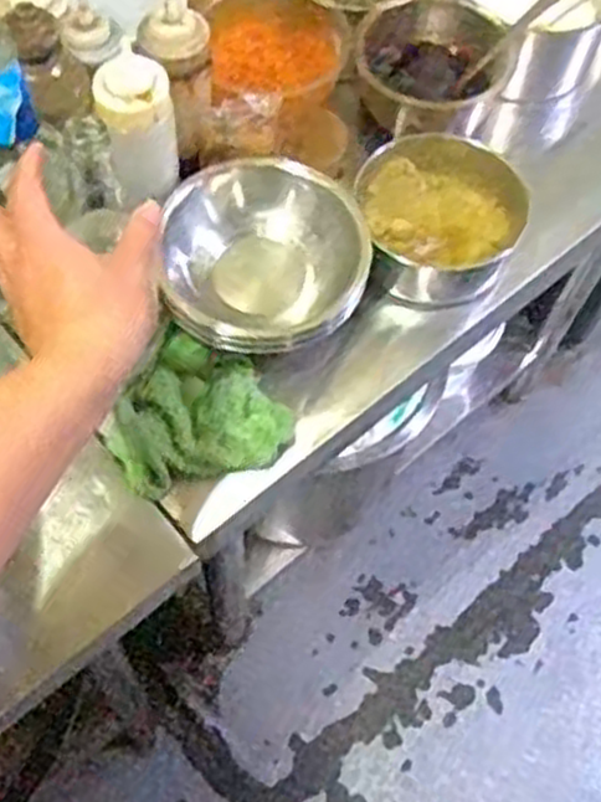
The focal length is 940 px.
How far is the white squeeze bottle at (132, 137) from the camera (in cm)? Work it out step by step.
Endpoints: (124, 50), (149, 199)
Actual size ≈ 11.3 cm
Apparent size = √((149 − 124)² + (199 − 50)²) = 151 px
Distance = focal length × actual size / apparent size = 940 × 11.3 / 151 = 70.3 cm
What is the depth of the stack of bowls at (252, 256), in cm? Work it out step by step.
Endpoints: (159, 252), (373, 252)
Actual size ≈ 17.1 cm
Apparent size = 373 − 159 = 214 px
Distance = focal length × actual size / apparent size = 940 × 17.1 / 214 = 75.1 cm
